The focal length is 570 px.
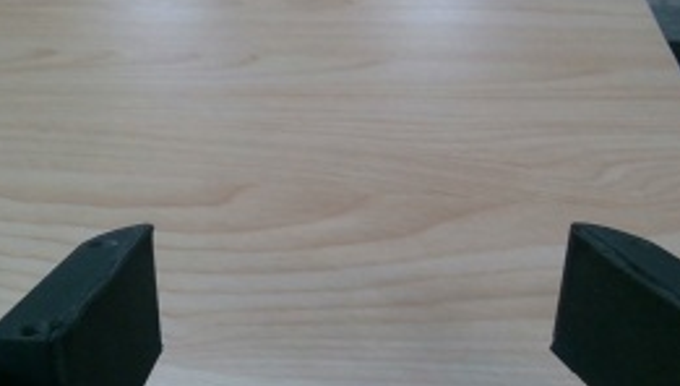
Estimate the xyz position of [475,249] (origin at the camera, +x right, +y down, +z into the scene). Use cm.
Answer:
(5.1, 2.1, 21.7)

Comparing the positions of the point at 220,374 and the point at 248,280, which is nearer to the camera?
the point at 220,374

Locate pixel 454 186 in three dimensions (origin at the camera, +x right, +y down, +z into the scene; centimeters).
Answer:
(4.7, -0.2, 23.9)

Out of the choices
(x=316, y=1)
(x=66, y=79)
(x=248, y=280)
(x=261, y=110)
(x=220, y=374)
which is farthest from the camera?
(x=316, y=1)

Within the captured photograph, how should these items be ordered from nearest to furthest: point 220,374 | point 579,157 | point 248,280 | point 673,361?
point 673,361 < point 220,374 < point 248,280 < point 579,157

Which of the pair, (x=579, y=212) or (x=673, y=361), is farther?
(x=579, y=212)

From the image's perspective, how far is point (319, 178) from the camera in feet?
0.80

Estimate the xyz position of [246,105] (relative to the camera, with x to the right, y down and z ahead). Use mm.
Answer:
(-46, -43, 280)

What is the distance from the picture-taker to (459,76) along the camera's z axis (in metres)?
0.29

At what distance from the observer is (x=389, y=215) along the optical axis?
0.23 m

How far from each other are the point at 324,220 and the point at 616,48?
0.19 metres

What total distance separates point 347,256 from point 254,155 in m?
0.07

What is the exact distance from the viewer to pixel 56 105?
0.28m

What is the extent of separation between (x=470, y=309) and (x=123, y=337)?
14.2cm

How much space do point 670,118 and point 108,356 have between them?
0.27 metres

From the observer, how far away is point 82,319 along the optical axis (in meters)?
0.07

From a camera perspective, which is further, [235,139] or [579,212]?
[235,139]

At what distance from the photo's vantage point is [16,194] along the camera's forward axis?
0.24 meters

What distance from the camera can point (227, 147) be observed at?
0.848 feet

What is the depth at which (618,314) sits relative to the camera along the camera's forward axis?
0.08 m

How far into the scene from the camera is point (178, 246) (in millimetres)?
219

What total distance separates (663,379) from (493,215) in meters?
0.16

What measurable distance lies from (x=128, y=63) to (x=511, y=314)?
0.23 m
